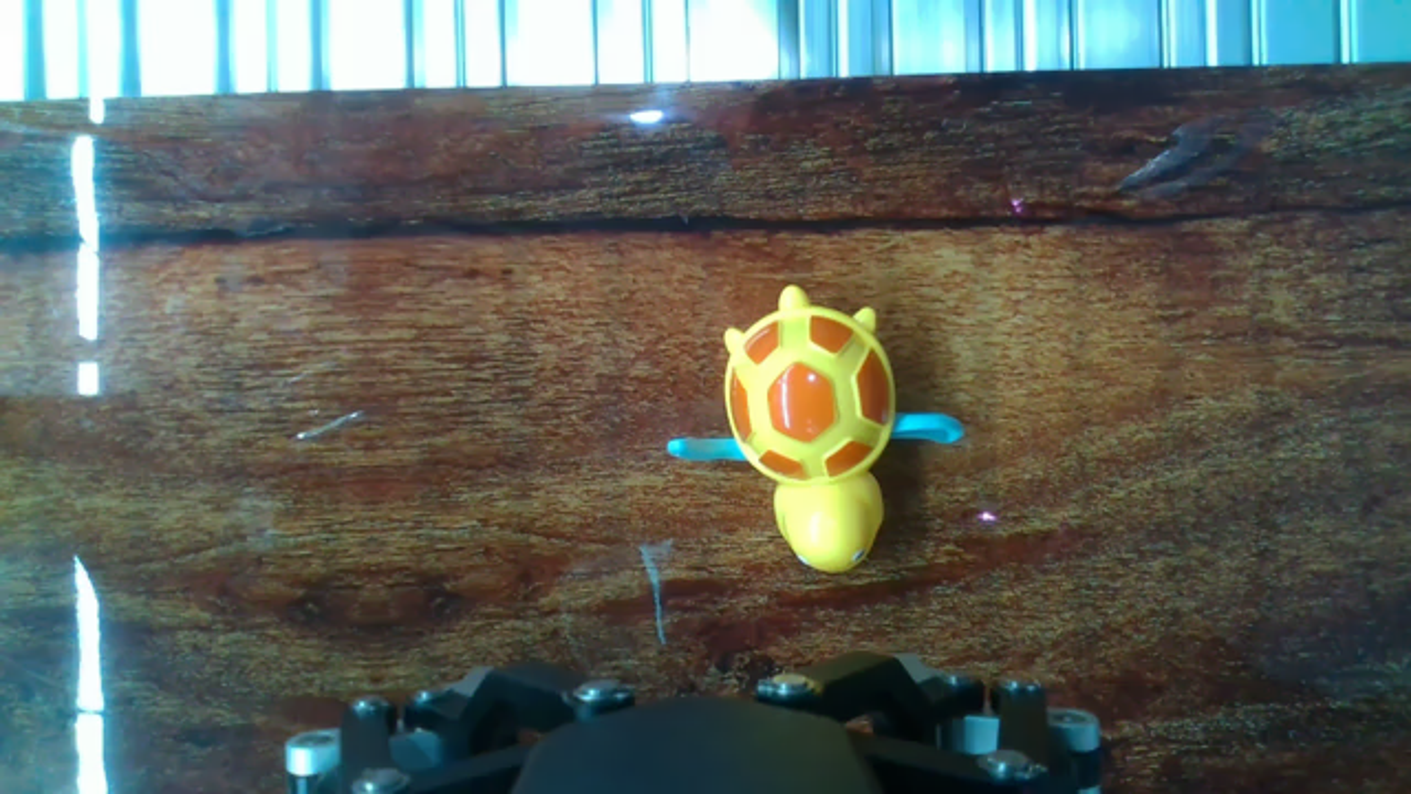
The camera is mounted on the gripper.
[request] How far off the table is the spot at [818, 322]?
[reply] 1.8 inches.
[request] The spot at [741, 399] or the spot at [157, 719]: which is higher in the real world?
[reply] The spot at [741, 399].
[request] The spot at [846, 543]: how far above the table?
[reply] 1.4 inches.
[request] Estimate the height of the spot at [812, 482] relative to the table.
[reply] 1.5 inches.
